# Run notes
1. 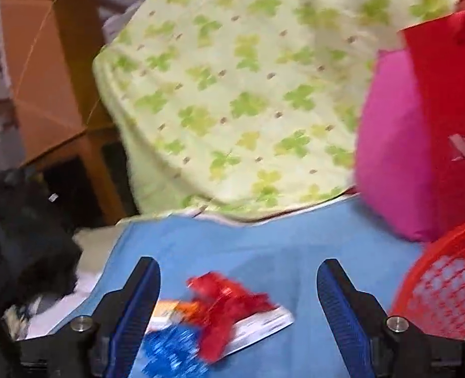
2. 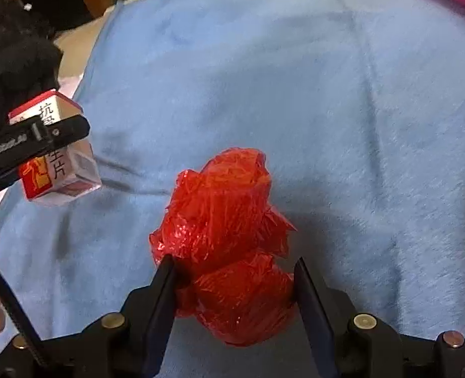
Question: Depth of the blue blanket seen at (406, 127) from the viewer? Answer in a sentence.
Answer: The blue blanket seen at (406, 127) appears at a camera distance of 20.6cm.

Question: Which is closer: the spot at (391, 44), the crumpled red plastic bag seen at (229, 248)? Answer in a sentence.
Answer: Of the spot at (391, 44) and the crumpled red plastic bag seen at (229, 248), the shallower in depth is the crumpled red plastic bag seen at (229, 248).

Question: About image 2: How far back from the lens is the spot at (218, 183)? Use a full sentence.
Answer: The distance between the camera and the spot at (218, 183) comes out to 12.9cm.

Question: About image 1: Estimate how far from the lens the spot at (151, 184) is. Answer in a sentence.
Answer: Relative to the camera, the spot at (151, 184) sits at a depth of 124.6cm.

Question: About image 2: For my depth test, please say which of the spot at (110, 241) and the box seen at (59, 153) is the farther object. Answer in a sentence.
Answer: Measured from the camera, the farther of the spot at (110, 241) and the box seen at (59, 153) is the spot at (110, 241).

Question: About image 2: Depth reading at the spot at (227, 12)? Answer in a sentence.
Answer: Seen from the camera, the spot at (227, 12) lies at a depth of 51.1cm.

